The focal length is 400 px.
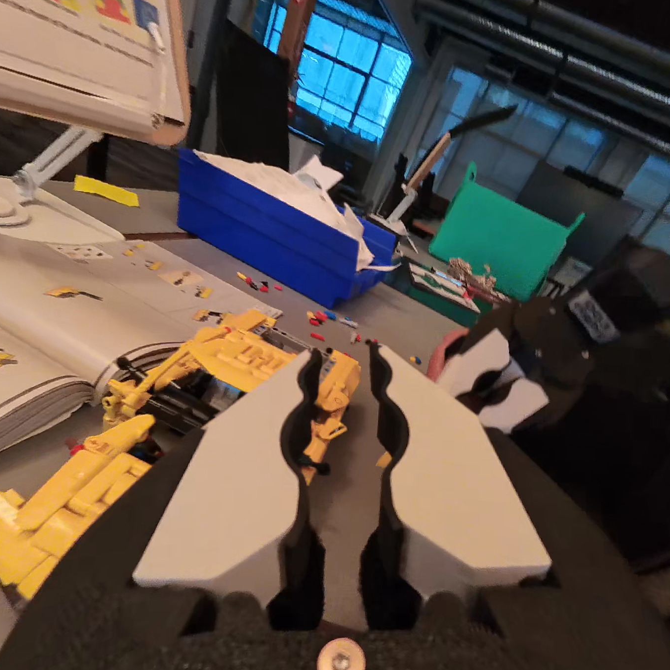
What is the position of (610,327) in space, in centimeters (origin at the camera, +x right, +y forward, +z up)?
(19.1, 27.1, 0.2)

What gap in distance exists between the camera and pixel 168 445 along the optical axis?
19.3 cm

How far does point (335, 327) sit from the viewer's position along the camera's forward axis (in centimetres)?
52.2

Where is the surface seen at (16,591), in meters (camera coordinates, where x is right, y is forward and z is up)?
(-0.120, 0.144, -0.099)

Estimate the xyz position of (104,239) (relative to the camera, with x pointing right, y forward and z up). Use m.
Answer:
(-0.252, 0.471, 0.097)

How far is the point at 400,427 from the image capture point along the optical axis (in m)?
0.095

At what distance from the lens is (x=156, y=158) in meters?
4.253

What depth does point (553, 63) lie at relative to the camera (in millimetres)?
5361

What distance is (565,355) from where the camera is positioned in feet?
0.953

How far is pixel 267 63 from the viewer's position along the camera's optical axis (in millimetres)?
1500

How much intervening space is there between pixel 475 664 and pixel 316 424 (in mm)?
213

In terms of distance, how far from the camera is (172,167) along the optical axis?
410.8 cm

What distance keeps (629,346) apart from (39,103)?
51.9cm

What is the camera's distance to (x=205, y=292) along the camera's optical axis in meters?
0.458

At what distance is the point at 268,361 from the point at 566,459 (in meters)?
0.316
